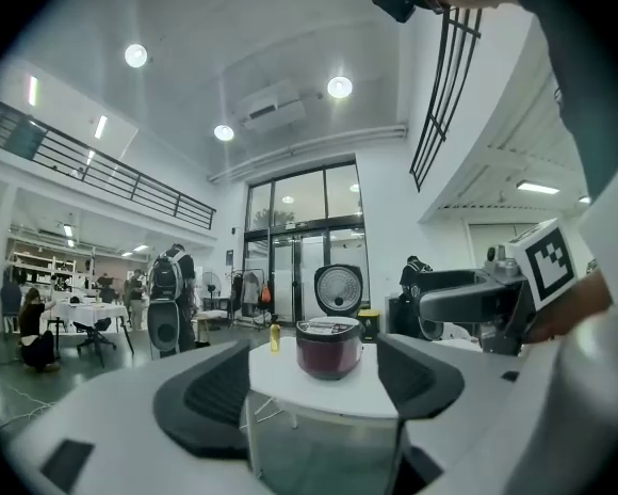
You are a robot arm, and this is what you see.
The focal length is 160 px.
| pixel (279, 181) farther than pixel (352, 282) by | 4.17m |
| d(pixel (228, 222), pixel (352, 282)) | 4.98m |
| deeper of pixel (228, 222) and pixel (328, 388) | pixel (228, 222) |
